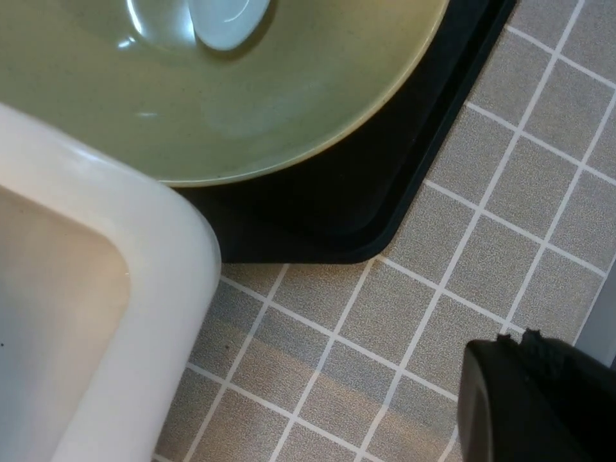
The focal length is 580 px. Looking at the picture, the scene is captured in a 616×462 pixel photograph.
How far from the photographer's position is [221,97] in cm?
28.6

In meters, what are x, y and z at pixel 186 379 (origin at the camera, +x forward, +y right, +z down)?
(0.297, -0.063, 0.077)

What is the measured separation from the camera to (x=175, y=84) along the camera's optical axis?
28.8cm

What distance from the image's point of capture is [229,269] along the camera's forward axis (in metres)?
0.30

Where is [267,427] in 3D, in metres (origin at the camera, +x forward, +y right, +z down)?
(0.301, -0.021, 0.102)

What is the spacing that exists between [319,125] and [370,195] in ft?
0.26

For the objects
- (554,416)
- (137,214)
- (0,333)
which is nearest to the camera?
(554,416)

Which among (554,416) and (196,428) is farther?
(196,428)

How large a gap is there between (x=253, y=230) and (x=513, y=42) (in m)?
0.18

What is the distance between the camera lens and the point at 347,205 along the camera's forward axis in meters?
0.30

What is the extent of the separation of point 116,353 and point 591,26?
307 mm

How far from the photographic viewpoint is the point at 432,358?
310mm

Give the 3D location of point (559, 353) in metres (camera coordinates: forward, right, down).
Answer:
(0.108, 0.046, 0.023)

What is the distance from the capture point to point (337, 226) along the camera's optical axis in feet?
1.00

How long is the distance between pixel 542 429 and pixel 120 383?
0.362ft

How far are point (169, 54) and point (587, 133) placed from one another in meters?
0.23

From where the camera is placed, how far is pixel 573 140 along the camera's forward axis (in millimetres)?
323

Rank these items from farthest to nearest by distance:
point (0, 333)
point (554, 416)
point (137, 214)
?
point (0, 333)
point (137, 214)
point (554, 416)

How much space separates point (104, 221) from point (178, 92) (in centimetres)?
14.4

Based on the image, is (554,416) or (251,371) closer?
(554,416)

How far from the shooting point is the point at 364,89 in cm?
23.9

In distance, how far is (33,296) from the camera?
289 mm
